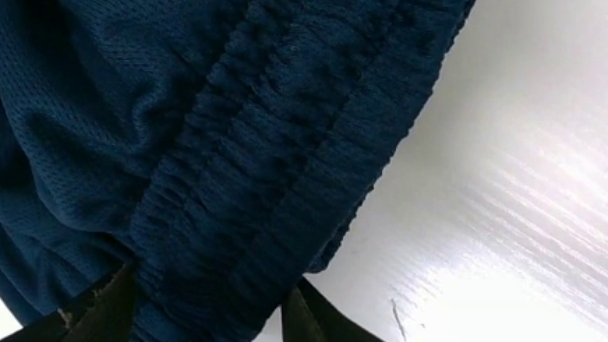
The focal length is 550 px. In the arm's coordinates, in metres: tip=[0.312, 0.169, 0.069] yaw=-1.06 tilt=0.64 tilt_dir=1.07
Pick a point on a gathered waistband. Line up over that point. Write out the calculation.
Gathered waistband: at (257, 198)
Where the gripper would land: (205, 278)
Error right in the image ~ 0.017 m
Error up in the image ~ 0.027 m
Image right, in the arm's axes = (cos(yaw), sin(yaw)) = (cos(-1.06), sin(-1.06)) = (0.489, -0.872)
Image up, in the arm's axes = (-sin(yaw), cos(yaw)) = (0.872, 0.489)
Move = error right * image right + error up * image up = 0.017 * (0.489, -0.872) + 0.027 * (0.872, 0.489) = (0.032, -0.002) m
New position = tip + move = (0.312, 0.169) + (0.032, -0.002) = (0.344, 0.167) m
Distance to move = sqrt(0.032**2 + (-0.002)**2) = 0.032 m
Lined up already (within 0.02 m)? 0.032 >= 0.02, so no
